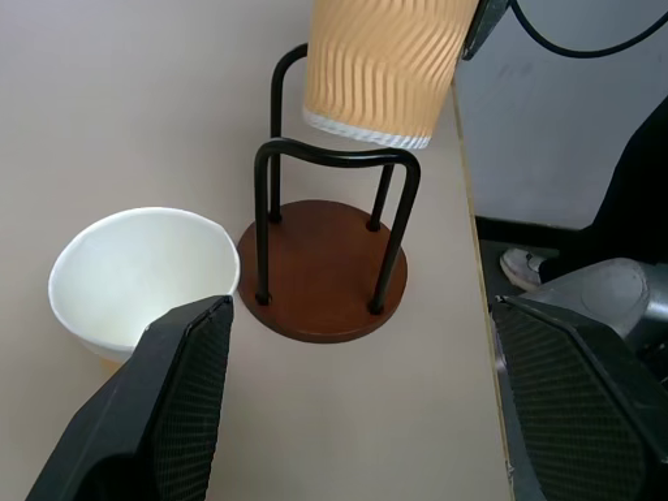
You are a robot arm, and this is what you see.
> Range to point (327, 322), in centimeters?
Depth: 27.4 centimeters.
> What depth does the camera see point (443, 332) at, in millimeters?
Roughly 292 millimeters from the viewpoint.
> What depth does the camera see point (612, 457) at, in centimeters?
Close to 6.6 centimeters.
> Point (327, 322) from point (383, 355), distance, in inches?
About 1.4 inches apart.
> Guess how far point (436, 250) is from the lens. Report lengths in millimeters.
Point (436, 250) sits about 331 millimeters away.
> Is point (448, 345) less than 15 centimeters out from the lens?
no
